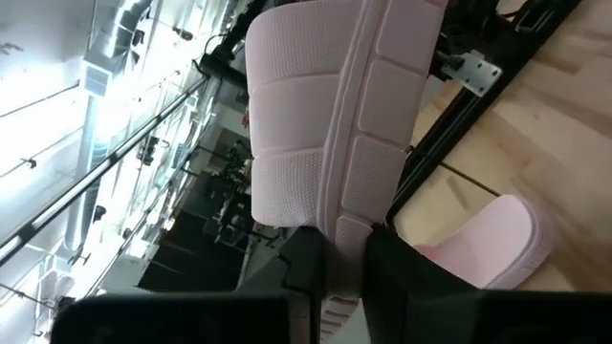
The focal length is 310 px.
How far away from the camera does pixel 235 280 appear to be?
5112 mm

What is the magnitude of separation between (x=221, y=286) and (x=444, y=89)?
201.73 inches

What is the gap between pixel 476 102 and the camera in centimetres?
51.4

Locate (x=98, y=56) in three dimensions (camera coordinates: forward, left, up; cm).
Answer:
(310.4, 212.6, 119.7)

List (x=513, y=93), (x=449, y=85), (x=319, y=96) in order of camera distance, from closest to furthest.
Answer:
(x=319, y=96)
(x=513, y=93)
(x=449, y=85)

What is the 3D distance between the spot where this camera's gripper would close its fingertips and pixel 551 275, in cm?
27.7

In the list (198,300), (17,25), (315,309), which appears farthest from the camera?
(17,25)

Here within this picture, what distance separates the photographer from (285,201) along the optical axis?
9.7 cm

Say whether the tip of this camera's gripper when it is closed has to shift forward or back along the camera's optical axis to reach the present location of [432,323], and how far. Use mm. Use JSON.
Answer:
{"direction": "back", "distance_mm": 59}

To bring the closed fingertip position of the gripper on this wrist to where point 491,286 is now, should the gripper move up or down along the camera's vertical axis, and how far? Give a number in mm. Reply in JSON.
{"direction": "down", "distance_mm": 87}

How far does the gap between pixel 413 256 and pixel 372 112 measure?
0.137ft

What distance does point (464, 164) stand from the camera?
1.669 ft

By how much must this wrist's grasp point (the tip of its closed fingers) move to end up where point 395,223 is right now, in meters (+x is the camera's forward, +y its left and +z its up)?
(0.514, -0.164, -0.078)

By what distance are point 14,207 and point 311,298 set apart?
413.9 cm

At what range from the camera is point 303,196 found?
0.310ft

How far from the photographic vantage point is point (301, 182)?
0.309 ft

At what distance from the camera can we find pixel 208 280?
5.00 meters

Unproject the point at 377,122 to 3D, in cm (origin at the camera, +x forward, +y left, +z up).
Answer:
(9.1, -2.0, 1.5)

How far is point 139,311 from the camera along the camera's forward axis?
0.04 m

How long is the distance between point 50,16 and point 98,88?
27.79 inches

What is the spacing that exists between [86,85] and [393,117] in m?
3.97

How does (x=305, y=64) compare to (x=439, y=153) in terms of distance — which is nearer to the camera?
(x=305, y=64)

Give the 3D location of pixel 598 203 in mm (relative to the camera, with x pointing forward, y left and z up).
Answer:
(309, -292, -28)

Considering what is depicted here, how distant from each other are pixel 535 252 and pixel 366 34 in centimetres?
28.2

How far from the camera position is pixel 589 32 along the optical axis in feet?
1.30

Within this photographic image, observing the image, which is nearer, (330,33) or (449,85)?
(330,33)
